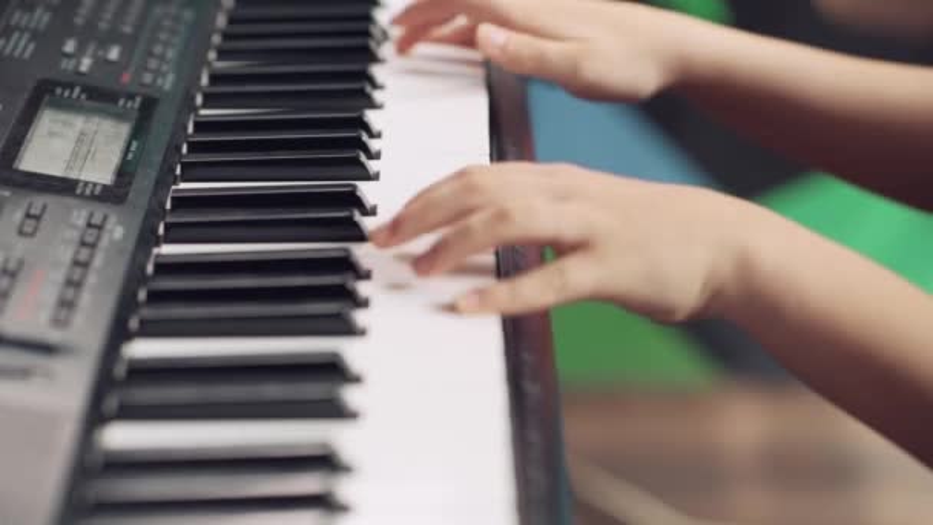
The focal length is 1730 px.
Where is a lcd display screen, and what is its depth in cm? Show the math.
Position in the image: (77, 140)
Endpoints: (20, 149), (132, 132)
Span in the image = sqrt((132 - 20)^2 + (149 - 132)^2) = 113 px
Physical span ≈ 4.7 cm
Depth = focal length * physical span / span in the image = 1730 * 4.7 / 113 = 72.0 cm
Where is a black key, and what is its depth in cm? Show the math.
Position in the image: (209, 484)
Endpoints: (86, 490), (332, 481)
Span in the image = sqrt((332 - 86)^2 + (490 - 481)^2) = 246 px
Physical span ≈ 8.4 cm
Depth = focal length * physical span / span in the image = 1730 * 8.4 / 246 = 59.1 cm
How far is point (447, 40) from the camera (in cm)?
82.8
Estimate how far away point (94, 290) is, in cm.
63.7
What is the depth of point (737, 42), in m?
0.818
